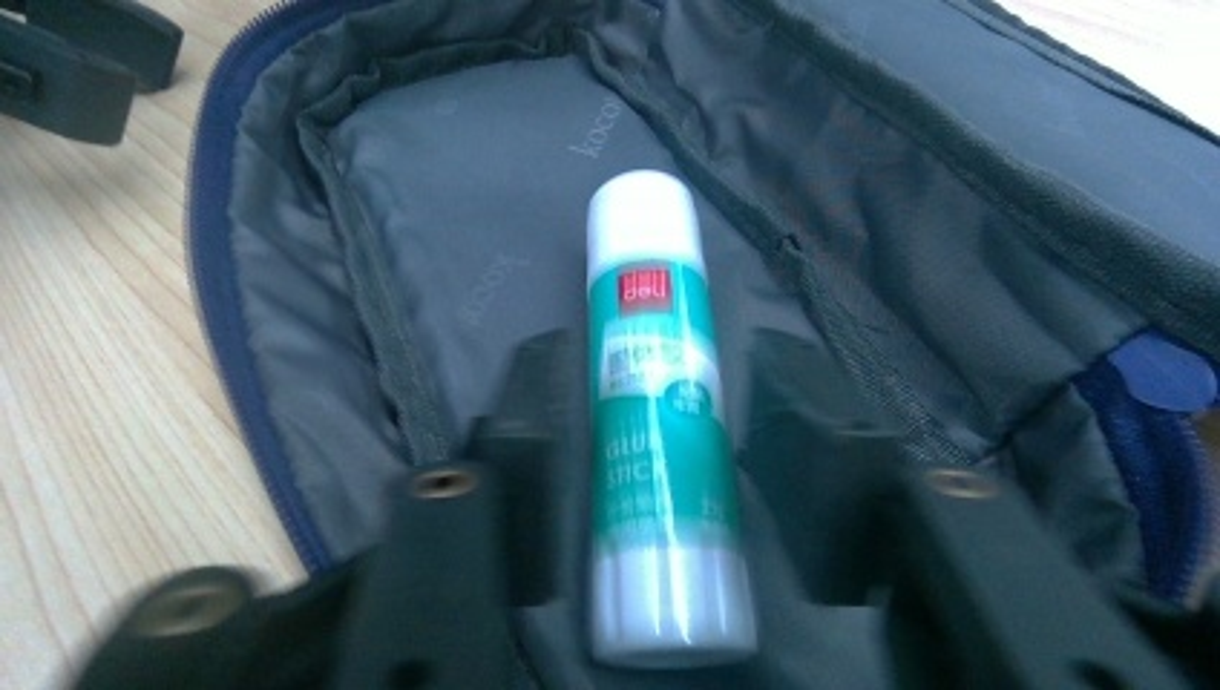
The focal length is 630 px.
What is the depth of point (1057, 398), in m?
0.108
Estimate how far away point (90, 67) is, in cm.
16.4
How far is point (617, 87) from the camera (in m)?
0.188
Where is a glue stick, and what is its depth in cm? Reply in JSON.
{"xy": [671, 608], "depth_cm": 7.6}
